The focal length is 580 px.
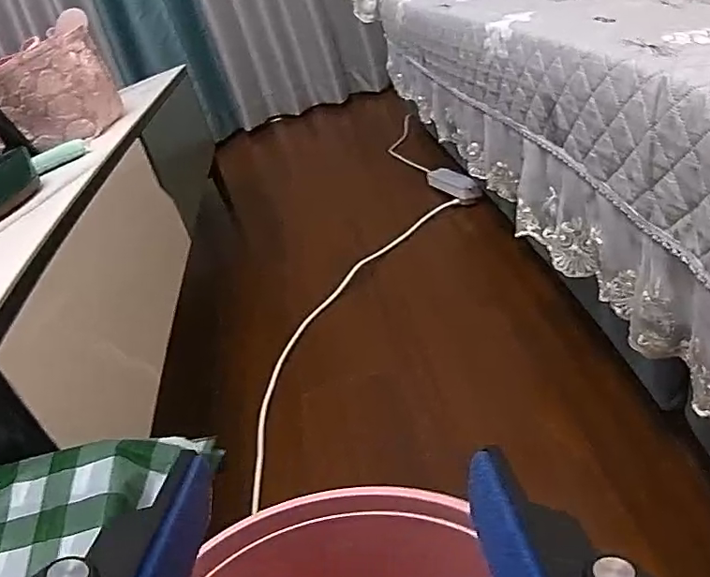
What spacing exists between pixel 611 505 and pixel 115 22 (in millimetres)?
2013

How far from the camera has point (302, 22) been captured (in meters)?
1.933

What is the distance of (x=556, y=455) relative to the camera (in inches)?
23.87

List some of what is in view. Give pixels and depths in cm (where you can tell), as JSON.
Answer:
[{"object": "white power cable", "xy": [323, 306]}, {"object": "white side table", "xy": [28, 289], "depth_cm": 40.5}]

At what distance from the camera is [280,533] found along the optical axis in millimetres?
314

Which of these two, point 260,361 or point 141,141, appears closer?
point 141,141

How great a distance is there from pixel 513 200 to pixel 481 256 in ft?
0.553

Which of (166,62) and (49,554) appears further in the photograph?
(166,62)

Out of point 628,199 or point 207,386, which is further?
point 207,386

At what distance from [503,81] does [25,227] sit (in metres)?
0.590

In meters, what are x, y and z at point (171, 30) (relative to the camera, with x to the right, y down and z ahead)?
(-0.631, -0.913, 1.803)

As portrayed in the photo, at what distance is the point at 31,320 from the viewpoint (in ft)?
1.308

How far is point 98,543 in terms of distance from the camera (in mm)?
81

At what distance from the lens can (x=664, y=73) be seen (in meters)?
0.379

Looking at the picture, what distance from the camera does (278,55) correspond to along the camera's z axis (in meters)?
1.995

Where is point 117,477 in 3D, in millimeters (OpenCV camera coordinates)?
(-149, 117, 325)

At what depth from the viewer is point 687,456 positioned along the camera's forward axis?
0.539 m

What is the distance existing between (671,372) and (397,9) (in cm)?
101.9
